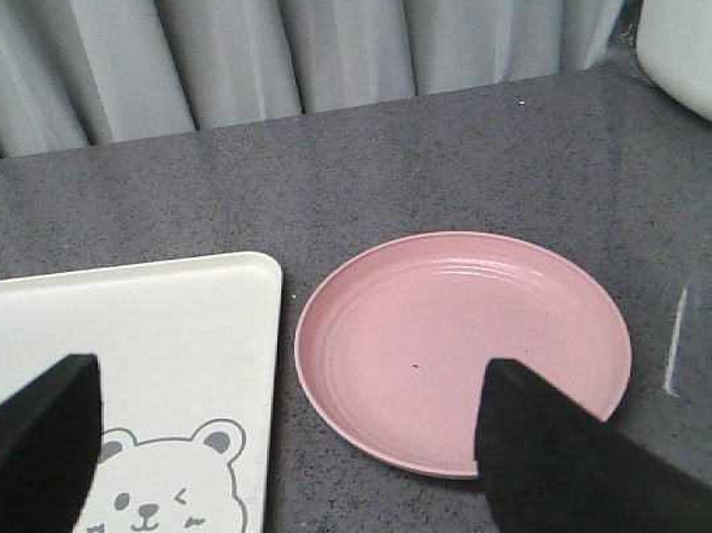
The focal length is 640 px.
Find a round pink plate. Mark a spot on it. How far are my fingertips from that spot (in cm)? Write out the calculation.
Where the fingertips would meet: pixel (294, 403), depth ~ 12.0 cm
Round pink plate: pixel (401, 330), depth ~ 44.0 cm
Ahead = object depth - fingertip depth = 44.0 - 12.0 = 32.0 cm
Right of the fingertips ~ 7.4 cm
Down from the fingertips ~ 3.0 cm
Distance = sqrt(ahead**2 + right**2 + down**2) = sqrt(32.0**2 + 7.4**2 + 3.0**2) = 33.0 cm
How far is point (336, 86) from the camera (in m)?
0.740
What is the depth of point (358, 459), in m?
0.376
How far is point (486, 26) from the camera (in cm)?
69.2
